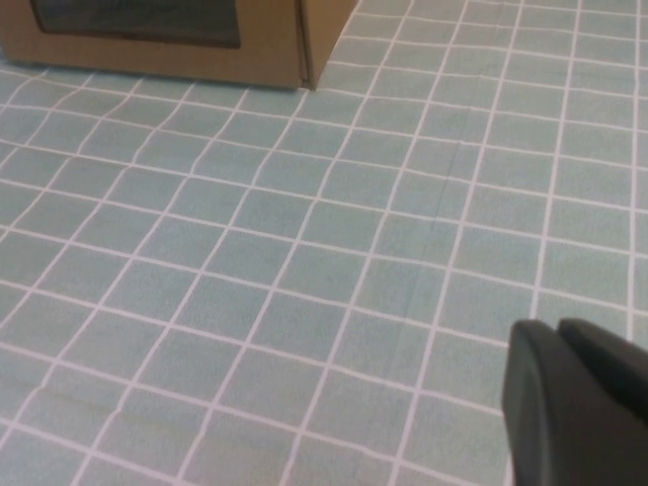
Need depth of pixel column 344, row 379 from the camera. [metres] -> ~0.319 m
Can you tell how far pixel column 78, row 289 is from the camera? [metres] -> ~0.378 m
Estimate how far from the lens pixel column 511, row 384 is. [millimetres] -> ~113 mm
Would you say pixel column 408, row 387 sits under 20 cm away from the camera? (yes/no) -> No
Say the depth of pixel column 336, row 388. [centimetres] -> ~31.6 cm
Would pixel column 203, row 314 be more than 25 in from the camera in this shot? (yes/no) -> No
